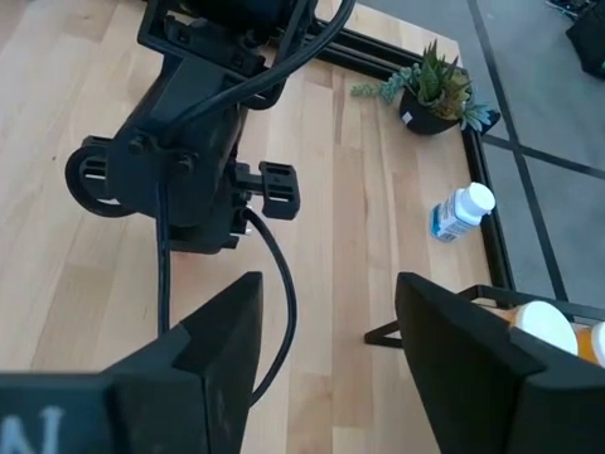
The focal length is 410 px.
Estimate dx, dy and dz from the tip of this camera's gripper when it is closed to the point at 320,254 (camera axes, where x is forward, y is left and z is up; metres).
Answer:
(0.385, -0.015, -0.015)

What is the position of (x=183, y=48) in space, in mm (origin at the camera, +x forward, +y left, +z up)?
(216, 64, 96)

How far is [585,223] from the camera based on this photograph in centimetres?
221.5

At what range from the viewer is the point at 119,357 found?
1.201ft

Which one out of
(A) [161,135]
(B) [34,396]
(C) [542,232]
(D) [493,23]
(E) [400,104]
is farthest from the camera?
(D) [493,23]

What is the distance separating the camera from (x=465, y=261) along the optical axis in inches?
22.56

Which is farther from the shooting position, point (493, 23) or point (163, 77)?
point (493, 23)

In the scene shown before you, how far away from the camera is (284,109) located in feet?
1.917

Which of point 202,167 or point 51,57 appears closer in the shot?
point 202,167

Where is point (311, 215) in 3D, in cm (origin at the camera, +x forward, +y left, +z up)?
(51.7, -1.2, 1.5)

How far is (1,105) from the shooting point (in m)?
0.435

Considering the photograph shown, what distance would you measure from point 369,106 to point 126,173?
0.515 m

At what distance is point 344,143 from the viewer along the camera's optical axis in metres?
0.597

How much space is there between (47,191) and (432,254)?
47.1 centimetres

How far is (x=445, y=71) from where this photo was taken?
1.913 feet

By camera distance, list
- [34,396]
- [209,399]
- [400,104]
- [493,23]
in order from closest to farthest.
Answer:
[34,396] → [209,399] → [400,104] → [493,23]

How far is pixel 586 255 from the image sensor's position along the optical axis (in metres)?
2.088

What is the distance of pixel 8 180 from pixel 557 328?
19.76 inches

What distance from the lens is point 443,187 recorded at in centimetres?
62.7

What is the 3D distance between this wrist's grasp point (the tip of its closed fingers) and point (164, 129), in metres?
0.131

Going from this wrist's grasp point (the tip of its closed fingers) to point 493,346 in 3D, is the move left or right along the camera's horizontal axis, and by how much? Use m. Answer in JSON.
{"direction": "right", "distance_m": 0.024}

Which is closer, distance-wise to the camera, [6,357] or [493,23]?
[6,357]

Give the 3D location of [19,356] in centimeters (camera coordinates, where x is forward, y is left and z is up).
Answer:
(33.9, 24.3, -11.1)

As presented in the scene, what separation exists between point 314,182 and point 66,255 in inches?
11.95

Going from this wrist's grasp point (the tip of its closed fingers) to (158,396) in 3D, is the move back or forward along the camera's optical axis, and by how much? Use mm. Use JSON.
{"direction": "back", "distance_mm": 64}

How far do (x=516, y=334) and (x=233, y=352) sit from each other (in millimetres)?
51

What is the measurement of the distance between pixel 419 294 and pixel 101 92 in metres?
0.513
